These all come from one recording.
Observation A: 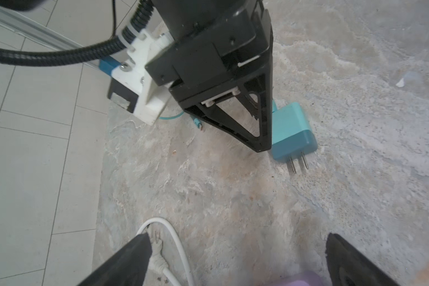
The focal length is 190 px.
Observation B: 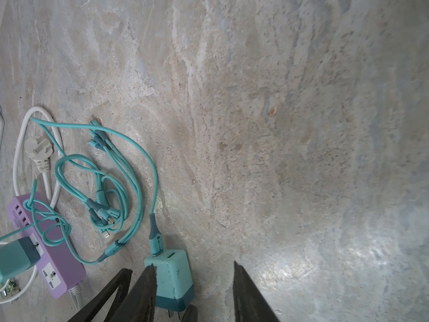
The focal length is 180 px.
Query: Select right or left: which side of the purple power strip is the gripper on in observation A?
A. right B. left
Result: B. left
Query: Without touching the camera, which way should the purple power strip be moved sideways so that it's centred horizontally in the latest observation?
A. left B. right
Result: B. right
